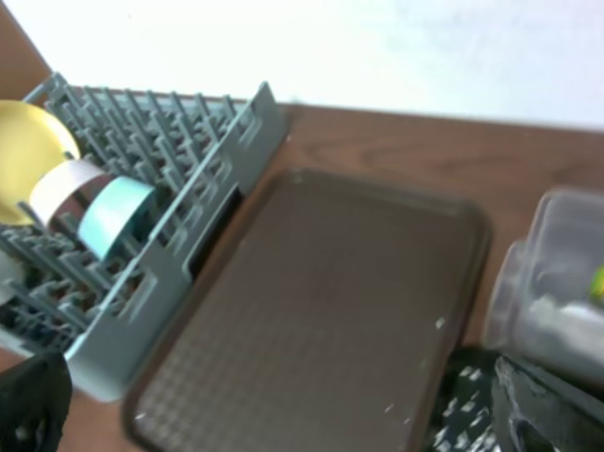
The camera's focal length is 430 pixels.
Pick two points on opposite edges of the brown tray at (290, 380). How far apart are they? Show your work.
Physical size: about 29.4 cm
Edge pixels: (194, 291), (441, 375)
Size in the image = sqrt((441 - 194)^2 + (375 - 291)^2) = 261 px
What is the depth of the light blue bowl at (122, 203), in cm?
53.6
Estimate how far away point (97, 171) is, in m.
0.586
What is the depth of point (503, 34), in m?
0.493
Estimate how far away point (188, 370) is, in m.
0.476
